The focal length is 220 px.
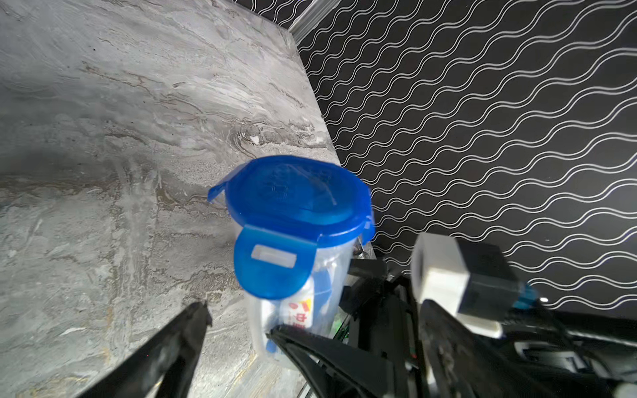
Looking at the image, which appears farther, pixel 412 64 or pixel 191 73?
pixel 412 64

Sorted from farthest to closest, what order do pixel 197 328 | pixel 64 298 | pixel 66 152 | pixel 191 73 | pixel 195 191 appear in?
pixel 191 73, pixel 195 191, pixel 66 152, pixel 64 298, pixel 197 328

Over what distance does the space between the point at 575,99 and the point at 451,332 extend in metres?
0.566

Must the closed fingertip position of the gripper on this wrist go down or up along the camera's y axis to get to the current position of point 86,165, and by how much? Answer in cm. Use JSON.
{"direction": "up", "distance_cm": 7.3}

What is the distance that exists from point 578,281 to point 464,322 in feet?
1.780

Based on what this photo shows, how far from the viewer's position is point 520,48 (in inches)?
16.98

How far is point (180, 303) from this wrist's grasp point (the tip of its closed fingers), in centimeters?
24.3

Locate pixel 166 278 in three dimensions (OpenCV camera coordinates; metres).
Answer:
(-0.172, 0.098, 0.260)

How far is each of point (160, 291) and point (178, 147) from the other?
17.6 cm

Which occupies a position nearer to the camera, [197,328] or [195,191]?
[197,328]

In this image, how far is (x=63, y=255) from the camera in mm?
206

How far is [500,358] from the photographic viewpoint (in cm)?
6.6

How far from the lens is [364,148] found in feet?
2.163

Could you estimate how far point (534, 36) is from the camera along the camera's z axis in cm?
41.8

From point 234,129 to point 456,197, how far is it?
1.715 ft

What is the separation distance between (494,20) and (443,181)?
1.049 ft

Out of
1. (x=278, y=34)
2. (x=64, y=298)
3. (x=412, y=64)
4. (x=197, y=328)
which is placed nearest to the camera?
(x=197, y=328)

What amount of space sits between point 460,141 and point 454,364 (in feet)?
1.791

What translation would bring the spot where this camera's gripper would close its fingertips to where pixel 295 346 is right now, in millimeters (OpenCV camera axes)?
(-13, 53, 60)

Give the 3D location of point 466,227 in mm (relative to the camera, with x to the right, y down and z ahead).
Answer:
(370, 89, 538)

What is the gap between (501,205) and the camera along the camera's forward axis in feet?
1.604

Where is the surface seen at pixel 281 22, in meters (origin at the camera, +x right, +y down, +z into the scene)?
(-0.093, -0.444, 0.637)

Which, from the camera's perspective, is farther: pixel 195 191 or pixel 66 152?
pixel 195 191

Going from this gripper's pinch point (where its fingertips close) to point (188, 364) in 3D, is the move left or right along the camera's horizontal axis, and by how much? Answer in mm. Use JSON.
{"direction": "left", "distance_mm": 45}

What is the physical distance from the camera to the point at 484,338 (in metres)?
0.141

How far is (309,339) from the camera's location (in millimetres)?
152

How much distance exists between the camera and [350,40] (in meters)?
0.628
